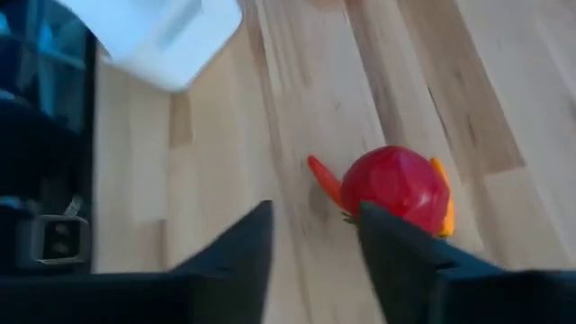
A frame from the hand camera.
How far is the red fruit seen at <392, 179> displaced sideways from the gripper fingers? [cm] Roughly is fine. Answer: Right 5 centimeters
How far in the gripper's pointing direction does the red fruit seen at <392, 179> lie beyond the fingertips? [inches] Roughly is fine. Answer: 2 inches
